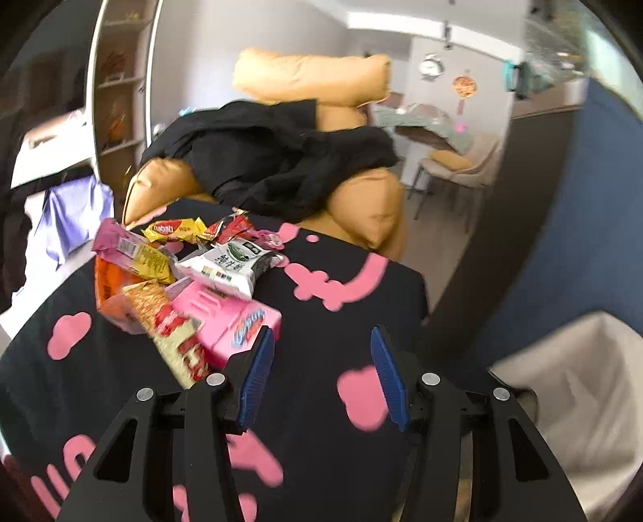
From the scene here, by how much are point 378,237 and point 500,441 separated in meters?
0.423

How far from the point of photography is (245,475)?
154 millimetres

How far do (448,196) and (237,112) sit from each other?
2671mm

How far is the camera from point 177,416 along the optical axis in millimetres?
60

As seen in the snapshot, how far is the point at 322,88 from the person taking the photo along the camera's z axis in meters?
0.756

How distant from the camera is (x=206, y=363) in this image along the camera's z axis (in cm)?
19.2

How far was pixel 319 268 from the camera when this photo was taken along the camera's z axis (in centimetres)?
38.9

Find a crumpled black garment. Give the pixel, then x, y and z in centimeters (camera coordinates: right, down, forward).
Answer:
(281,160), at (-10.7, -29.3, 61.1)

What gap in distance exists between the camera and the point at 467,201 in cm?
216.6

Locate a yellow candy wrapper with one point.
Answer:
(173, 229)

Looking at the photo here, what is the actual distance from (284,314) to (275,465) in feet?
0.600

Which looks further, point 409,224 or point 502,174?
point 409,224

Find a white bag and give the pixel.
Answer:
[582, 381]

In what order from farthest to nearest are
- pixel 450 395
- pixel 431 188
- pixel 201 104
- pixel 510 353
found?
pixel 431 188, pixel 201 104, pixel 510 353, pixel 450 395

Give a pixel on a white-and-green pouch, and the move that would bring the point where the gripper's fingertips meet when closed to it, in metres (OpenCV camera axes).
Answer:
(230,264), offset (-0.097, -0.042, 0.118)

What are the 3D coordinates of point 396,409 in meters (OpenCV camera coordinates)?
(0.026, 0.048, 0.073)

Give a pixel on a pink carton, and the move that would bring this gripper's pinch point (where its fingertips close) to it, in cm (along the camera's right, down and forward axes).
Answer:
(230, 322), offset (-9.0, 1.4, 9.7)

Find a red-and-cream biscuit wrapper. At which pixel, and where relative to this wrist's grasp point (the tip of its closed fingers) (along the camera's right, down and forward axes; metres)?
(177, 340), offset (-0.130, 0.027, 0.060)

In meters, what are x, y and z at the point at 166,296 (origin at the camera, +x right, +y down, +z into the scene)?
(-0.149, 0.025, 0.204)

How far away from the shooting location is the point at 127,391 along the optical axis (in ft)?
0.583

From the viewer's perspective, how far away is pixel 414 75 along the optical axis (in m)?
2.862

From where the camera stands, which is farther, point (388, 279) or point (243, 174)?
point (243, 174)

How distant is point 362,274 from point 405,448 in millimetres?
269
